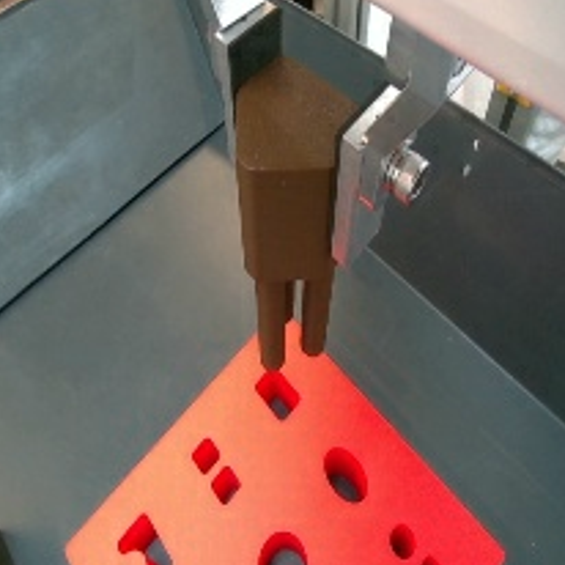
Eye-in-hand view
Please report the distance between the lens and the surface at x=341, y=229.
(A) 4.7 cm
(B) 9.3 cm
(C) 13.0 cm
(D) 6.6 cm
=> (C) 13.0 cm
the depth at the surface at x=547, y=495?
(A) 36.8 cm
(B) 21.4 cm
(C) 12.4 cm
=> (A) 36.8 cm
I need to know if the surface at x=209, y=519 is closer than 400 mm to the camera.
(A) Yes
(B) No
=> (A) Yes
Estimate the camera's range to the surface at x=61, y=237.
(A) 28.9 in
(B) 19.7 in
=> (B) 19.7 in
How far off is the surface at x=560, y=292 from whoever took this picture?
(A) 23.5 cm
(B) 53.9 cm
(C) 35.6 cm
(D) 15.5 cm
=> (C) 35.6 cm
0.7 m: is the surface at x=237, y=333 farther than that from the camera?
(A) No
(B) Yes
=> (A) No
